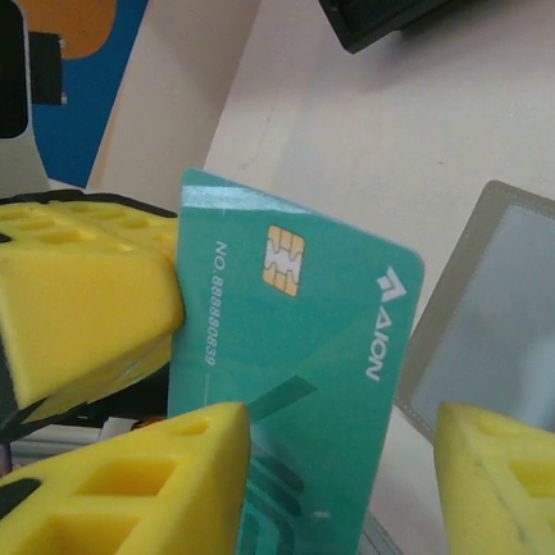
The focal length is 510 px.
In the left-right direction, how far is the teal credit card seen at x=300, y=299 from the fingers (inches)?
Left: 0.3 inches.

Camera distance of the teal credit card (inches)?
3.3 inches.

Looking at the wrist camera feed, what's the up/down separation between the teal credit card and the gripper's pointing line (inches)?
Up: 1.1 inches.

